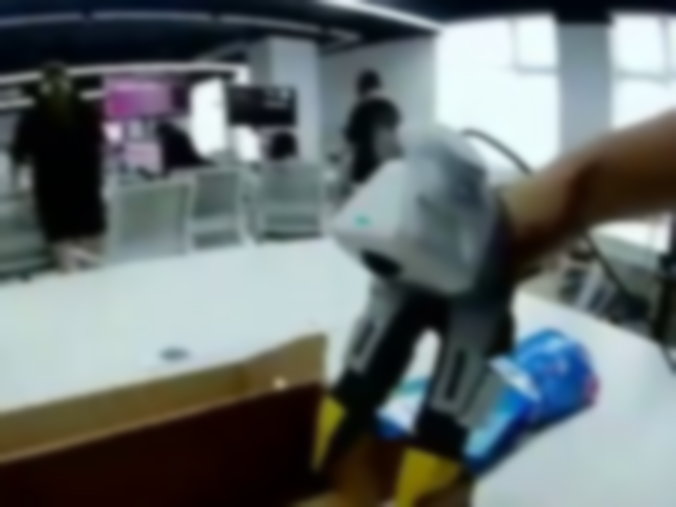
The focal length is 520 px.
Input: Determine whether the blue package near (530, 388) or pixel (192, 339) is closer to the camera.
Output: The blue package near (530, 388).
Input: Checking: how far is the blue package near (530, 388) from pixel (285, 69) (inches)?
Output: 272.1 in.
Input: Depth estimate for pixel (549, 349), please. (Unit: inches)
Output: 20.9 in.
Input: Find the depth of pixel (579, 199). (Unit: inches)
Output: 11.0 in.
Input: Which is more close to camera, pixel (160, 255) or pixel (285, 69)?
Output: Pixel (160, 255).
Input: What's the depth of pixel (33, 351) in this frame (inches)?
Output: 24.3 in.
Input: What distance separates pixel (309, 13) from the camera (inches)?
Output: 237.4 in.
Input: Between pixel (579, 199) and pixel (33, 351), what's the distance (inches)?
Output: 26.5 in.
